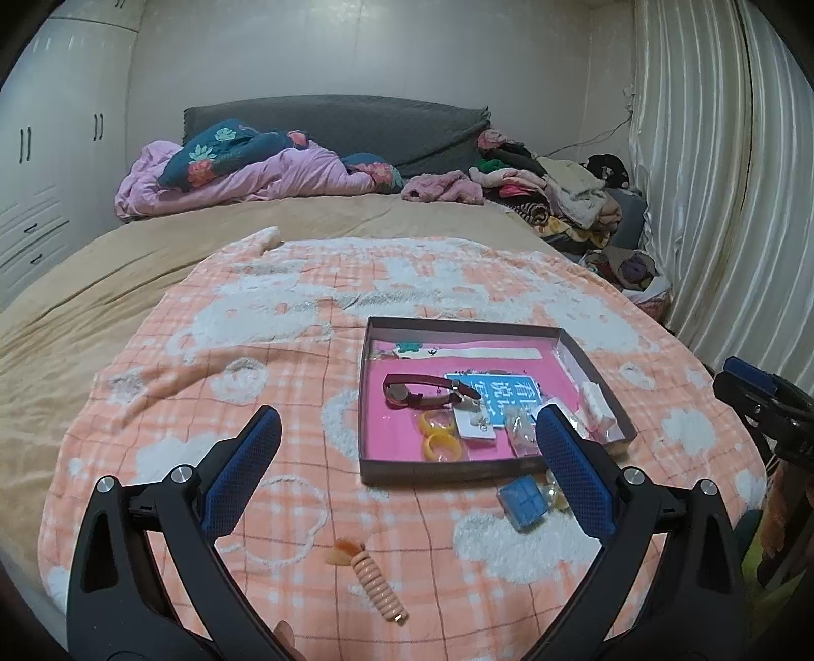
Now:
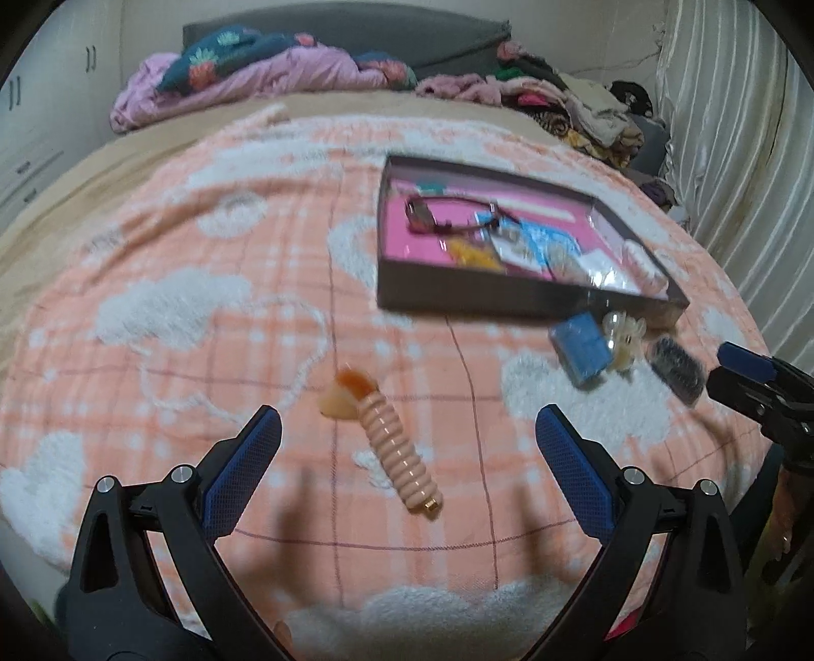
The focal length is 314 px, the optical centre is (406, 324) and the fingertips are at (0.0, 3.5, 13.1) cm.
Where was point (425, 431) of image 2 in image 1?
[396, 572]
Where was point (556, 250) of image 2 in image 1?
[512, 412]
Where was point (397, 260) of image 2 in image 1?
[375, 459]
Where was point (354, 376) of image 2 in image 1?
[348, 544]
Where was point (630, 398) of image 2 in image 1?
[568, 531]
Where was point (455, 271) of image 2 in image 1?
[419, 463]
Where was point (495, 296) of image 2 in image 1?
[452, 472]
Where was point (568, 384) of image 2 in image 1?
[510, 529]
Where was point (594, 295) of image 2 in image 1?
[537, 460]
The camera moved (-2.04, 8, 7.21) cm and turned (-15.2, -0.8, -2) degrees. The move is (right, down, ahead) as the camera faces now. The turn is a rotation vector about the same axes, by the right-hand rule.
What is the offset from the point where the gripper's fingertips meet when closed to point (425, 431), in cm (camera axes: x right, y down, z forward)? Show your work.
Match in image 1: (396, 572)
Lens distortion: too large to triangulate
Depth by eye ≈ 15.7 cm
Right of the camera ≈ 1.0 cm
Down from the camera ≈ 5.6 cm
From the fingertips = (right, down, depth) - fingertips = (1.0, 5.6, 15.7) - (0.0, 3.5, 13.1) = (1.0, 2.1, 2.6) cm
Is that point where the fingertips would close? no
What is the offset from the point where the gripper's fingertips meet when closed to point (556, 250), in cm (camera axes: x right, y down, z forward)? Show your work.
Match in image 1: (512, 412)
Lens distortion: too large to triangulate
Depth by eye ≈ 25.6 cm
Right of the camera ≈ 13.6 cm
Down from the camera ≈ -6.7 cm
From the fingertips = (right, down, depth) - fingertips = (13.6, -6.7, 25.6) - (0.0, 3.5, 13.1) = (13.6, -10.2, 12.5) cm
Is that point where the fingertips would close? no
